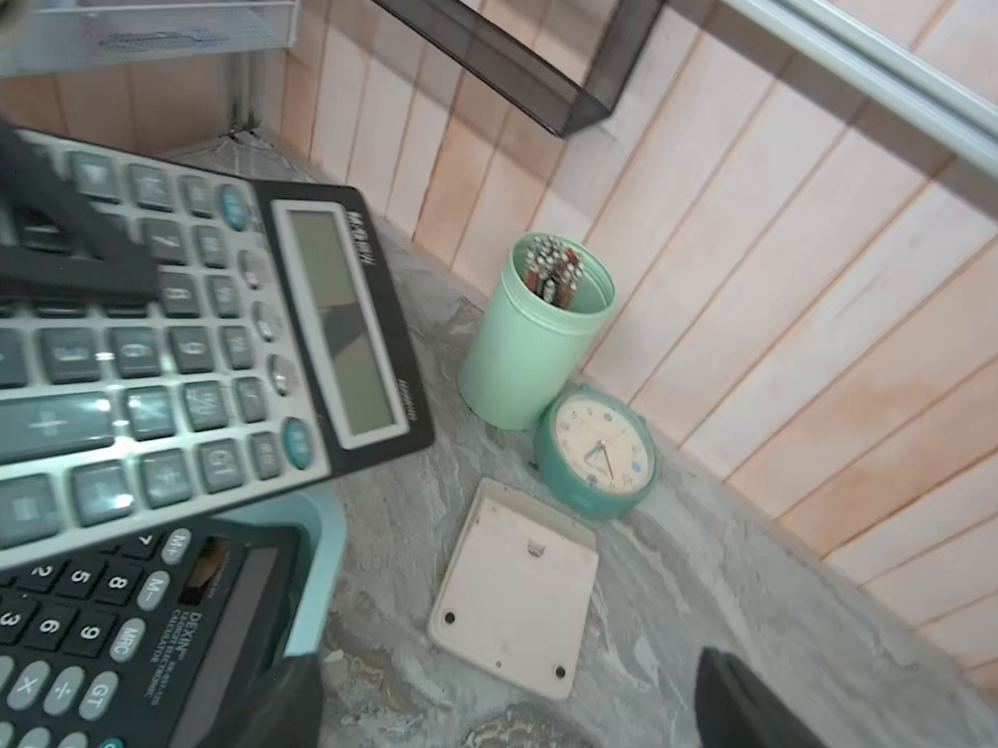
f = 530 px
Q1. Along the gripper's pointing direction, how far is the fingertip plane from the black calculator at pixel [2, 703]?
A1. 75 mm

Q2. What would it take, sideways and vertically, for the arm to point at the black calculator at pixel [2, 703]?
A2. 213 mm left and 122 mm down

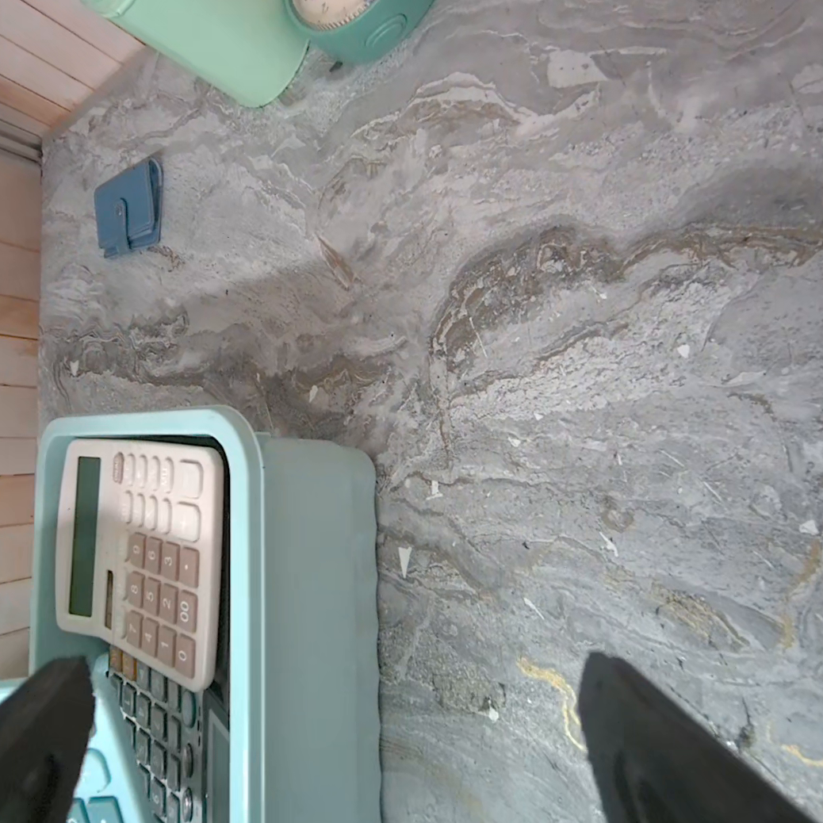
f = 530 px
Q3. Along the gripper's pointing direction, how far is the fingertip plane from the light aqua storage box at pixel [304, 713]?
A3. 113 mm

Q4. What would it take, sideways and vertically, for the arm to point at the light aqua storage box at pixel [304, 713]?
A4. 20 mm left and 180 mm down

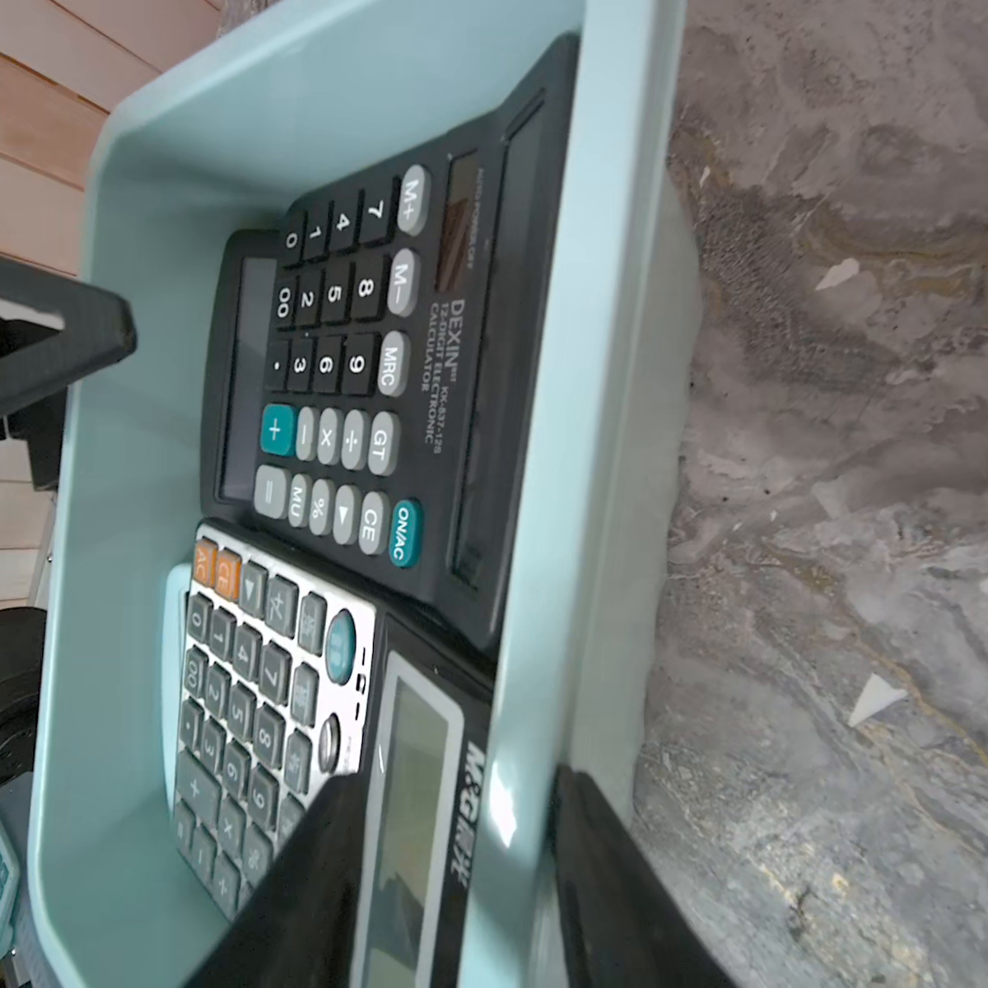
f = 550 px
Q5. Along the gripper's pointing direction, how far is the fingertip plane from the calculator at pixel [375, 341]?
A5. 99 mm

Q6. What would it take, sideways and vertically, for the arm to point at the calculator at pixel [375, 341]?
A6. 27 mm left and 51 mm up

